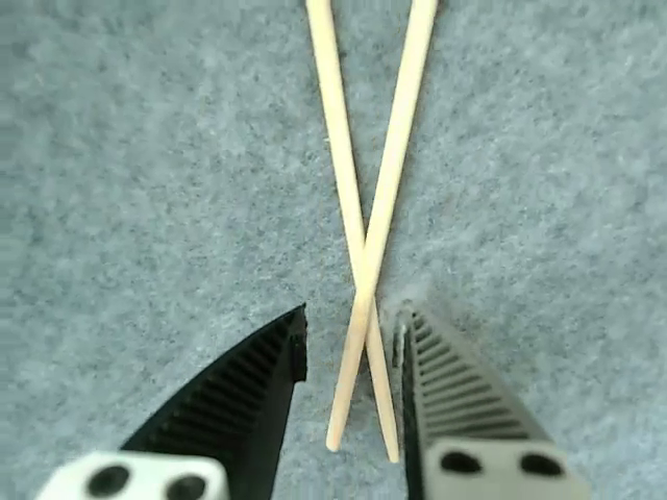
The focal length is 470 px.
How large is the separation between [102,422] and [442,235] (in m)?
0.135

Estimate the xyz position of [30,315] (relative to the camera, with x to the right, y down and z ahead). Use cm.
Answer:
(-9.3, 2.0, 14.5)

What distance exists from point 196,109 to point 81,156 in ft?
0.108

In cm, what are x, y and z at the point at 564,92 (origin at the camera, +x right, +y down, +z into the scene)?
(6.1, -4.1, 12.4)

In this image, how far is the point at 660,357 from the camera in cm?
17.2

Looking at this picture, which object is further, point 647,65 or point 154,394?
point 154,394

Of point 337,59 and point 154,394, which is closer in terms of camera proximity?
point 337,59

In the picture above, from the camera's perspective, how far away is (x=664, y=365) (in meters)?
0.174

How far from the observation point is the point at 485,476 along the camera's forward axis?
71 mm

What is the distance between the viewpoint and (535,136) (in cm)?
12.9

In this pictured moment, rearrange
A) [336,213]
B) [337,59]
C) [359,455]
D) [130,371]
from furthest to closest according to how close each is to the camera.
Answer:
[359,455], [130,371], [336,213], [337,59]

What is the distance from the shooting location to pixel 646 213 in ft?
0.469

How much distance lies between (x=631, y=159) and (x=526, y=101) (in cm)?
3.8

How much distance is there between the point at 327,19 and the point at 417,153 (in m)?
0.041

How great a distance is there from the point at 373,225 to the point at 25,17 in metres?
0.098

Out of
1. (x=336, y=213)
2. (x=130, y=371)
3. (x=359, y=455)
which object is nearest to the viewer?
(x=336, y=213)

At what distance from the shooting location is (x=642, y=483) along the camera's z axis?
208mm

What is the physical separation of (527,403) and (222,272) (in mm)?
124

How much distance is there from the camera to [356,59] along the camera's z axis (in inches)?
4.57

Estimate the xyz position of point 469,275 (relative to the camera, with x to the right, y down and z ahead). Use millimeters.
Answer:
(43, 8, 149)

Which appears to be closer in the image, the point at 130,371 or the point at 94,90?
the point at 94,90

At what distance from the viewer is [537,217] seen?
0.141 meters

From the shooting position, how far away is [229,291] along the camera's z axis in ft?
0.477
